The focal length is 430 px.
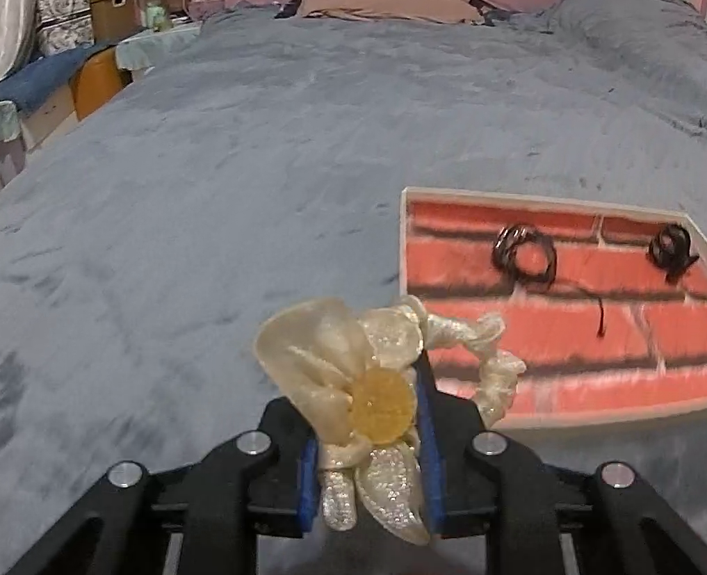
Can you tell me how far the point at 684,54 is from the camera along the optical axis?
772 millimetres

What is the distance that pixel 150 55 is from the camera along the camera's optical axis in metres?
1.44

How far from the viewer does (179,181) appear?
1.528 feet

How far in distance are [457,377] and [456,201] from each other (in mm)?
184

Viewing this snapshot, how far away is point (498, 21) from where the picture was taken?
1.31 metres

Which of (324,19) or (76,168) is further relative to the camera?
(324,19)

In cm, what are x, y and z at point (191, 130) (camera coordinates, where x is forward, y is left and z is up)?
(57.6, 24.4, 22.9)

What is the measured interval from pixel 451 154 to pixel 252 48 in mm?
691

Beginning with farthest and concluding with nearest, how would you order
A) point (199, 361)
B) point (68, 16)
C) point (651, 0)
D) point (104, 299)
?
point (68, 16) → point (651, 0) → point (104, 299) → point (199, 361)

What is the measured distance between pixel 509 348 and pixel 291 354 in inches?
9.40

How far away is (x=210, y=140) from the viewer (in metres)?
0.55

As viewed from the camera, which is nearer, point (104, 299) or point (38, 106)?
point (104, 299)

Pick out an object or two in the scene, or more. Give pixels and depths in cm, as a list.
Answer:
- grey plush blanket (229, 184): 45.9 cm

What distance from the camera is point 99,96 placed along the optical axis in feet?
4.73

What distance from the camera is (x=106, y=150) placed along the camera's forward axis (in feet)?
1.77

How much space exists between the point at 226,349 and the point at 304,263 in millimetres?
106

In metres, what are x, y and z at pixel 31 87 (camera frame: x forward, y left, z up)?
(1.109, 1.197, 0.694)

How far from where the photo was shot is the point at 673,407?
20.8 centimetres
